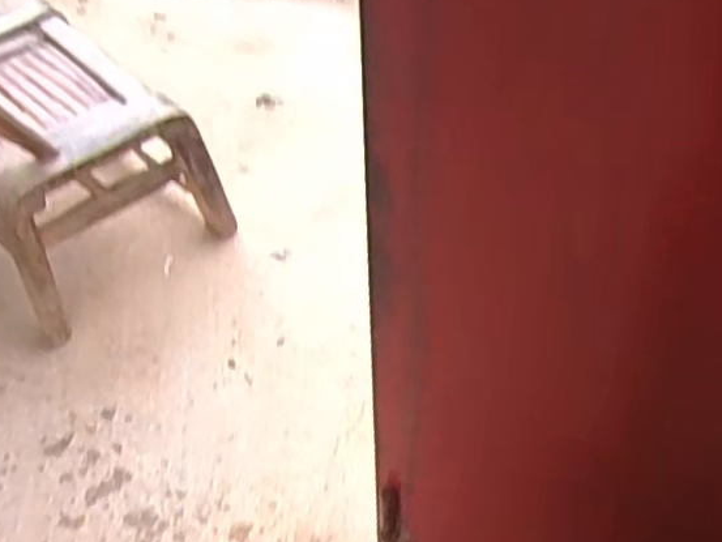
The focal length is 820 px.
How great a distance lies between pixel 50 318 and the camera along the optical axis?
1191 millimetres

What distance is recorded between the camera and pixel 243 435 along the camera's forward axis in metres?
1.083

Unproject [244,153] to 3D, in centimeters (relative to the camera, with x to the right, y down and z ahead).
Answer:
(-21.0, -19.9, 150.0)

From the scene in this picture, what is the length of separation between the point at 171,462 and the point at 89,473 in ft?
0.371

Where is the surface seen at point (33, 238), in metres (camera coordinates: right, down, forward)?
(-0.429, -0.037, 1.070)

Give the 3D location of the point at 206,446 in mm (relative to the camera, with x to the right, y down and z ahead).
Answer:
(-209, 240, 1074)

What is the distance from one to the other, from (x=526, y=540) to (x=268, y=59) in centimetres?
115.7

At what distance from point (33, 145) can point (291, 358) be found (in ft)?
1.443

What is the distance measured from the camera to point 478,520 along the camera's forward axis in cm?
91.9

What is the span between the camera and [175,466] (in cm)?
105.5

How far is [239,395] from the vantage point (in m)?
1.132

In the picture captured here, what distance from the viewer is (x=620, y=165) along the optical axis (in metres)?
0.939

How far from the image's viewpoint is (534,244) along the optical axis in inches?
37.22

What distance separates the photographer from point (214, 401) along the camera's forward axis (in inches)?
44.12

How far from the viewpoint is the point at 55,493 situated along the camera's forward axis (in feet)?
3.404
